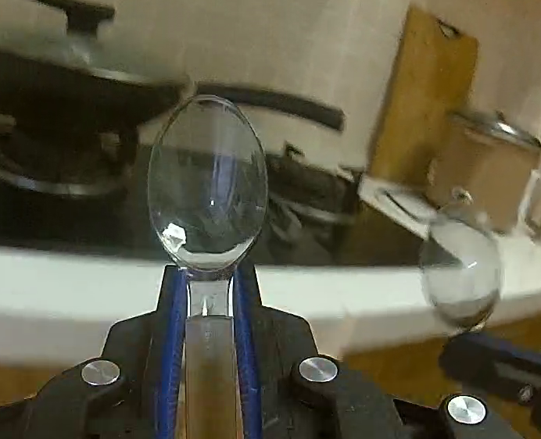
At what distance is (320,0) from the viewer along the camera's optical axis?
0.97 metres

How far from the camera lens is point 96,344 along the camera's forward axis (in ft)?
1.16

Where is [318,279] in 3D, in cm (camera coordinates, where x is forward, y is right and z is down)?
(53.9, 5.5, 6.8)

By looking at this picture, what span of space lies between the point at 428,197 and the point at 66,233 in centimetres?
88.9

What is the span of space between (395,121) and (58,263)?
0.97 m

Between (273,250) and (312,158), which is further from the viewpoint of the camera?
(312,158)

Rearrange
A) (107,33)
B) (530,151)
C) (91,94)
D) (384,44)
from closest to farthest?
1. (91,94)
2. (107,33)
3. (530,151)
4. (384,44)

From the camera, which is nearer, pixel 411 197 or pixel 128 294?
pixel 128 294

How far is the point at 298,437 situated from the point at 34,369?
34.8 cm

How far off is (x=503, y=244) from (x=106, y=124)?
0.83 m

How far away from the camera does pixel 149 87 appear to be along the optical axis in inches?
19.14

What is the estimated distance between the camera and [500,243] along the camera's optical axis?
3.146 feet

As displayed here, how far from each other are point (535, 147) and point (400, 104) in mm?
364

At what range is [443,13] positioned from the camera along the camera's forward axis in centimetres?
115.8

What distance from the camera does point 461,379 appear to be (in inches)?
6.41

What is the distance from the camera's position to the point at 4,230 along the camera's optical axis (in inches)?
15.55

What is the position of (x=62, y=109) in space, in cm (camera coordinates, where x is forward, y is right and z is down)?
(47.4, -22.3, -11.6)

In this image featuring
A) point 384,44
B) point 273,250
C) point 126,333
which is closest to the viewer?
point 126,333

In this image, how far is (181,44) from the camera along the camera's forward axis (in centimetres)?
87.3

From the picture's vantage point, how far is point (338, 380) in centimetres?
8.1

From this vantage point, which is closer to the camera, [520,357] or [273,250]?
[520,357]

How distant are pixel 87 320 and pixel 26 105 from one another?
0.27 metres

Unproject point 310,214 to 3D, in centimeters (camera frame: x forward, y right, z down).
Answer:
(72.6, 6.1, -0.7)
